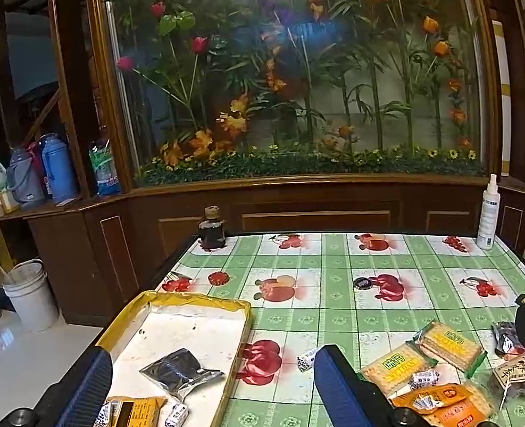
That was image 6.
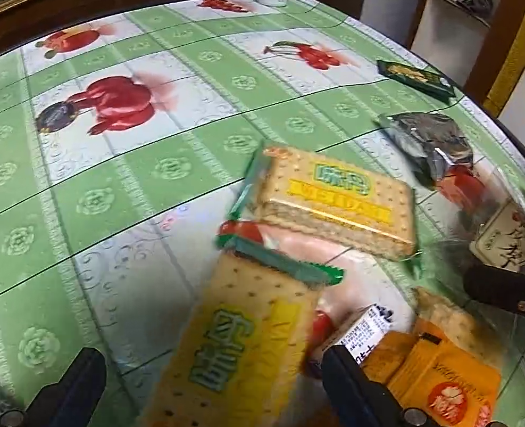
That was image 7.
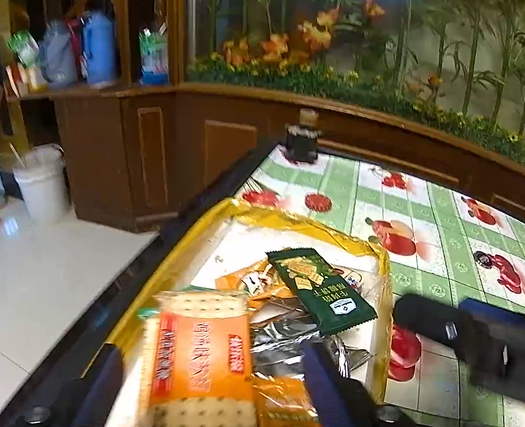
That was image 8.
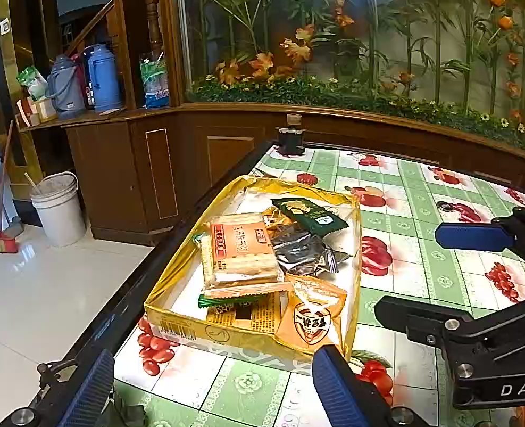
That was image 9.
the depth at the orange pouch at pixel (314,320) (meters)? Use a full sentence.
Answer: From the look of it, the orange pouch at pixel (314,320) is 0.28 meters from the camera.
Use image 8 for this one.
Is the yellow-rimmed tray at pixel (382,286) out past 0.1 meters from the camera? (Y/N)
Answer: Y.
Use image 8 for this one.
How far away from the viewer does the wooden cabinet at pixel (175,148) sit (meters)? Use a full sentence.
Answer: The depth of the wooden cabinet at pixel (175,148) is 1.47 meters.
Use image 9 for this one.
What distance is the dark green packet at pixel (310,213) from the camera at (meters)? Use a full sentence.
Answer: The estimated depth of the dark green packet at pixel (310,213) from the camera is 0.39 meters.
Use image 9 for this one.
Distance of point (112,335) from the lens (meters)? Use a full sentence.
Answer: Relative to the camera, point (112,335) sits at a depth of 0.28 meters.
